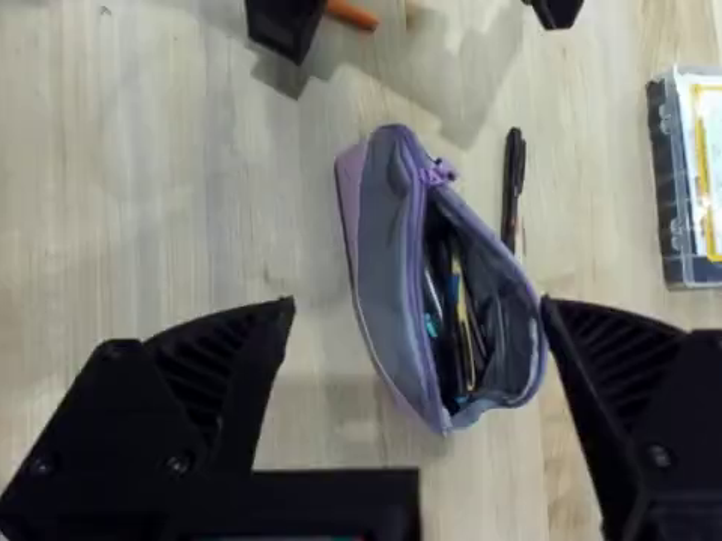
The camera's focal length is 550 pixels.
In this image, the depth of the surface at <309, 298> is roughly 41.5 cm.
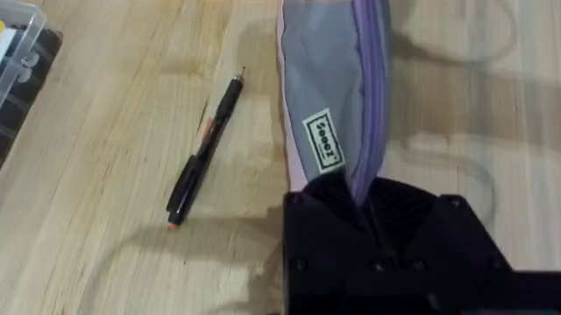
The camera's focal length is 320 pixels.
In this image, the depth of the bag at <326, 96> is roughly 21.1 cm.
